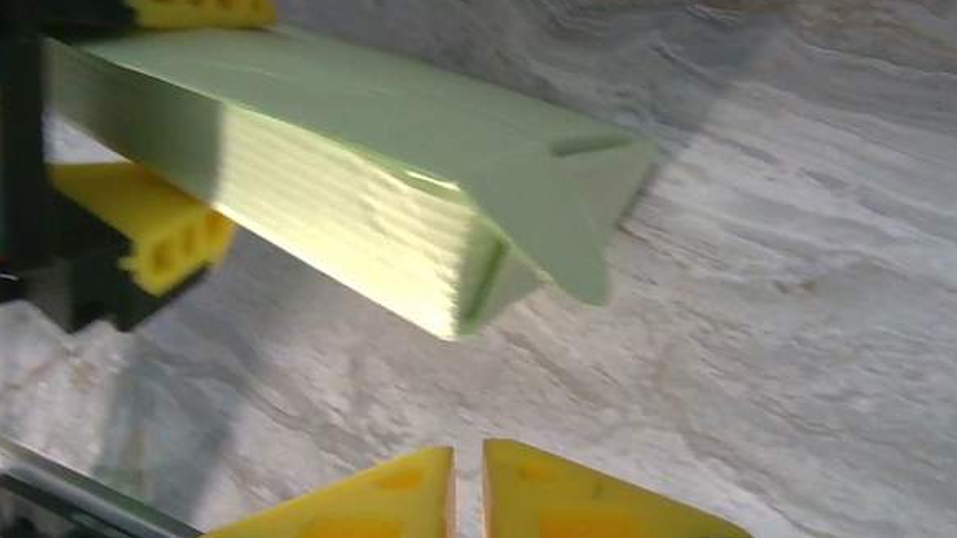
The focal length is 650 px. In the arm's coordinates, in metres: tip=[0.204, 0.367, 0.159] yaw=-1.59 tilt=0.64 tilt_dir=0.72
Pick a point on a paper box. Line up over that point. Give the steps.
Paper box: pixel (345, 141)
Where the gripper would land: (652, 336)
Error right in the picture ≈ -0.026 m
Error up in the picture ≈ 0.052 m
Picture right, in the arm's axes = (cos(yaw), sin(yaw)) = (cos(-1.59), sin(-1.59)) = (-0.019, -1.000)
Picture up, in the arm's axes = (-sin(yaw), cos(yaw)) = (1.000, -0.019)
Move = error right × picture right + error up × picture up = -0.026 × (-0.019, -1.000) + 0.052 × (1.000, -0.019) = (0.052, 0.025) m
New position = tip + move = (0.204, 0.367) + (0.052, 0.025) = (0.256, 0.392) m
Distance to move = √(0.052² + 0.025²) = 0.058 m
Lined up already (within 0.02 m)? 0.058 ≥ 0.02, so no
